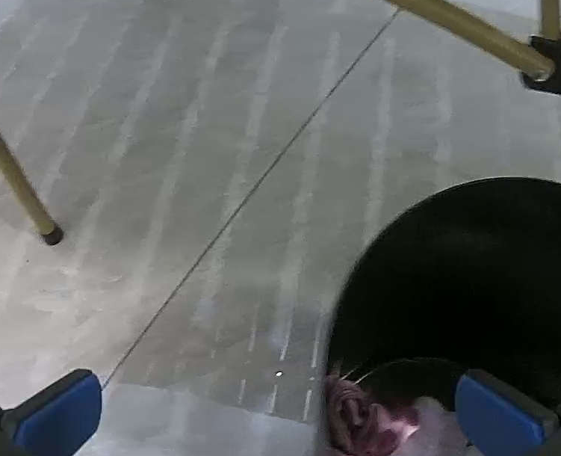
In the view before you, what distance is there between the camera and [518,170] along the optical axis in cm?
60.7

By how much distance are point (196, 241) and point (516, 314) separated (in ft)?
1.067

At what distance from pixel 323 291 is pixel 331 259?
0.116 ft

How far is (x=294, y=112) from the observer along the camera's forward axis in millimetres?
651

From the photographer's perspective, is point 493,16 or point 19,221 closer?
point 19,221

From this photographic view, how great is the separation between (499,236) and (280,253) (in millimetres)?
282

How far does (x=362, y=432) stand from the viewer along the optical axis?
387 mm

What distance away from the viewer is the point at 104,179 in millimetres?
610

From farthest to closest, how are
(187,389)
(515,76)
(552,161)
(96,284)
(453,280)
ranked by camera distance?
1. (515,76)
2. (552,161)
3. (96,284)
4. (187,389)
5. (453,280)

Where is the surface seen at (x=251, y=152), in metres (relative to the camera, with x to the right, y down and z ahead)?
(-0.033, -0.084, 0.623)

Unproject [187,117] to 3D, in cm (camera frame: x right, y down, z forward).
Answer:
(-11.0, -13.1, 65.0)

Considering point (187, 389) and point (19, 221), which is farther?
point (19, 221)

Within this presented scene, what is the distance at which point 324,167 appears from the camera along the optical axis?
2.003 ft

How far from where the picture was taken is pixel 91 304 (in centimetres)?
53.7

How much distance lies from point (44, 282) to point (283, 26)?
453 mm

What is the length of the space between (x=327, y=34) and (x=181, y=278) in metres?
0.391

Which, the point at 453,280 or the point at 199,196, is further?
the point at 199,196

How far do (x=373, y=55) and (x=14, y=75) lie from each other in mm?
496

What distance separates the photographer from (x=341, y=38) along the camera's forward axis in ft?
2.350

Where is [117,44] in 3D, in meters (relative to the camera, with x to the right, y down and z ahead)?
(-0.225, -0.254, 0.723)

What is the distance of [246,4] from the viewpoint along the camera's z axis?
2.478 feet

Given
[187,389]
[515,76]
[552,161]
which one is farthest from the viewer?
[515,76]

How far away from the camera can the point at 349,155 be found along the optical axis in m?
0.619
